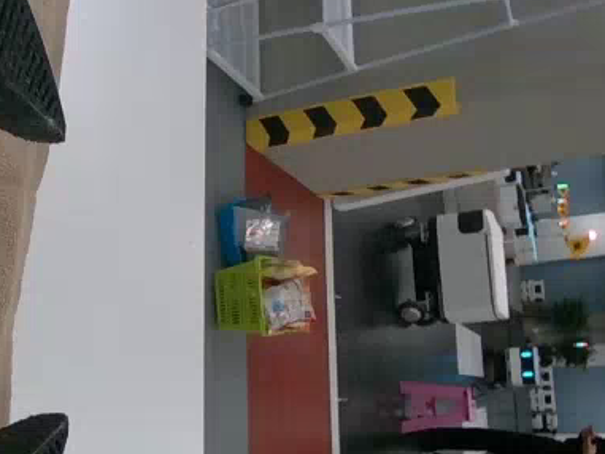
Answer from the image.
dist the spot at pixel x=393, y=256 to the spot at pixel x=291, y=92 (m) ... 2.14
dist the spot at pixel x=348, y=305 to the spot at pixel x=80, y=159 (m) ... 3.00
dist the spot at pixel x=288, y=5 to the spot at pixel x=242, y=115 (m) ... 0.47
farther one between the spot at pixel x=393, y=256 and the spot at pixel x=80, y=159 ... spot at pixel x=393, y=256
